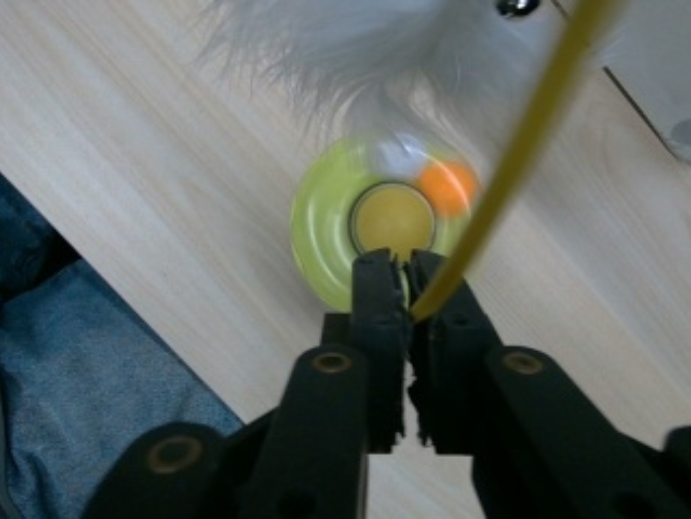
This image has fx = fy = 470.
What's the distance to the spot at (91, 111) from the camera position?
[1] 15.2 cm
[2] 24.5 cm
2
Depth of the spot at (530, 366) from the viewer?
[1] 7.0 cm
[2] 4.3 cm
1
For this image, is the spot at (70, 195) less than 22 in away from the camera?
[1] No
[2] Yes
2
